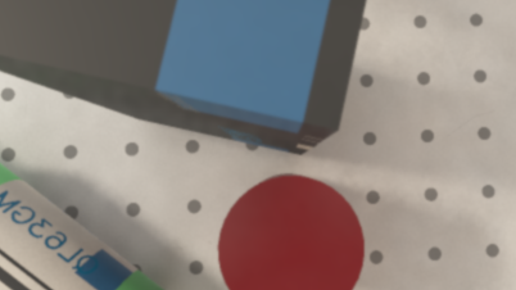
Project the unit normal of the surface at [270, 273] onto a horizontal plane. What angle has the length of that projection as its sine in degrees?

0 deg

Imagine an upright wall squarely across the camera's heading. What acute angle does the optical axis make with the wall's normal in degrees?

87 deg

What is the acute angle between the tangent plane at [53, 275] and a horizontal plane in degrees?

36 deg

